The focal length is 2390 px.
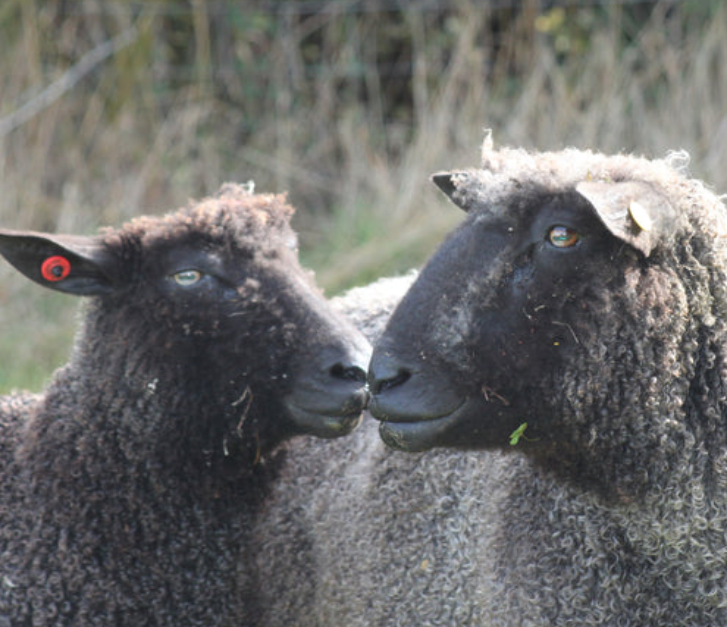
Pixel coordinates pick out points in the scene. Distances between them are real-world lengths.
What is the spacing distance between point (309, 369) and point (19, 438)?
1.32 metres

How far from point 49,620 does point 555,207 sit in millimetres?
2454

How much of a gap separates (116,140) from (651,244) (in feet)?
42.5

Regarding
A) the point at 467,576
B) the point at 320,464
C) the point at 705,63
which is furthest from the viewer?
the point at 705,63

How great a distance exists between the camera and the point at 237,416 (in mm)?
7663

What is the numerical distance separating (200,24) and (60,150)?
1.61m

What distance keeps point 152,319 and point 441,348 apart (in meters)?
1.86

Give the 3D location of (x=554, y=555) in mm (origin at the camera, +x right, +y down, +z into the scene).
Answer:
(515, 654, 6456)

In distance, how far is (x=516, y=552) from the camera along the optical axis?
261 inches

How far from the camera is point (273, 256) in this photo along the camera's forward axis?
318 inches

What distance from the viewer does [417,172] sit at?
17.5 meters

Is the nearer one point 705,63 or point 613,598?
point 613,598

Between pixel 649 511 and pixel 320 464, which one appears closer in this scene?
pixel 649 511

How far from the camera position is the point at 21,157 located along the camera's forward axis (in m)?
18.0

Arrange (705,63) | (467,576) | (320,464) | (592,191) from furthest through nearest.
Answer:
(705,63) > (320,464) > (467,576) > (592,191)

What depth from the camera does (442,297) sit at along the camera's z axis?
6.19m

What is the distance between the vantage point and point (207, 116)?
19.4 meters

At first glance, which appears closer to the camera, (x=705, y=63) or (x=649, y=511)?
(x=649, y=511)

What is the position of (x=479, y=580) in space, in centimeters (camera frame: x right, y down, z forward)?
(34, 78, 700)

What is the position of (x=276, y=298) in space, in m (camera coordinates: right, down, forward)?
(-0.28, -0.05, 7.74)

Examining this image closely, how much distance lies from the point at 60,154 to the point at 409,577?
1132cm

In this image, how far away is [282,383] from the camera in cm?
755

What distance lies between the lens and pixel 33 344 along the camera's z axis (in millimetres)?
15363
